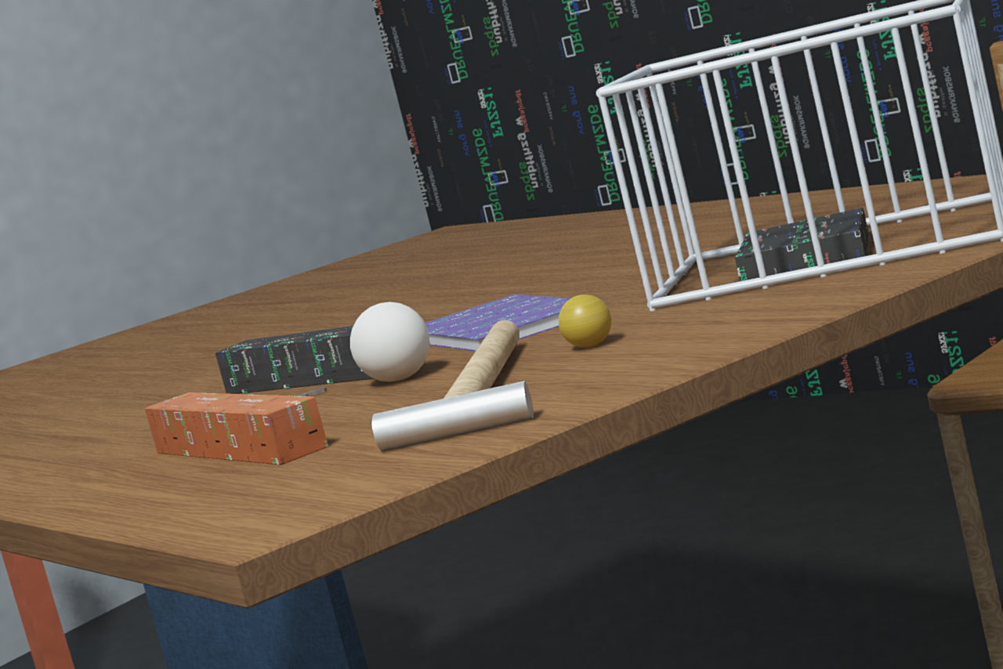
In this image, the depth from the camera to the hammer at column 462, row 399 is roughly 1.37 m.
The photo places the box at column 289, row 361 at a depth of 1.74 m.
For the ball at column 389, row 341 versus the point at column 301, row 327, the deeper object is the point at column 301, row 327.
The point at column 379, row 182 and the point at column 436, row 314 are 3.19 m apart.
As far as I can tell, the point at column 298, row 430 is 1.43 m from the camera.
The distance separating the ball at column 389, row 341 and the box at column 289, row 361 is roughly 0.16 m.
